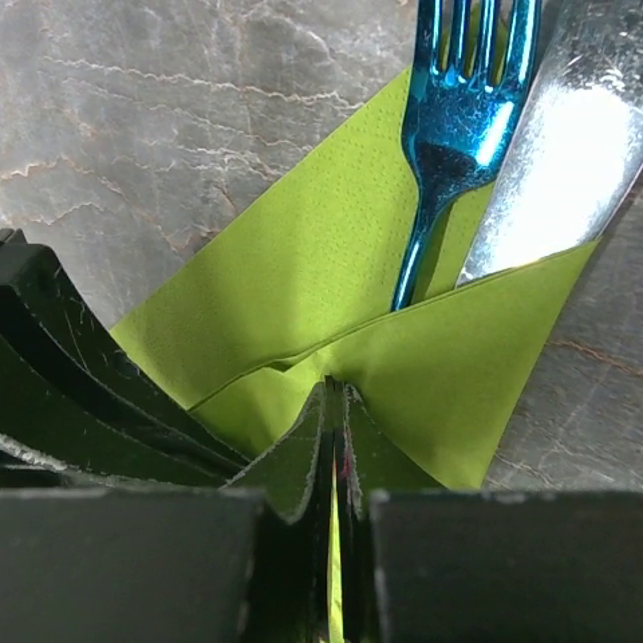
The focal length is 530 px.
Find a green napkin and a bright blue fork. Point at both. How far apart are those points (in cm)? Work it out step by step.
Green napkin: pixel (279, 307), depth ≈ 15.7 cm
Bright blue fork: pixel (460, 121), depth ≈ 10.1 cm
Difference in the image plane ≈ 5.4 cm
Depth difference = 15.7 - 10.1 = 5.6 cm
Distance = sqrt(difference in the image plane^2 + depth difference^2) = sqrt(5.4^2 + 5.6^2) = 7.8 cm
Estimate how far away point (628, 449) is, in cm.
10.9
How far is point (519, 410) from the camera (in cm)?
12.1
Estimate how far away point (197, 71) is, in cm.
14.2
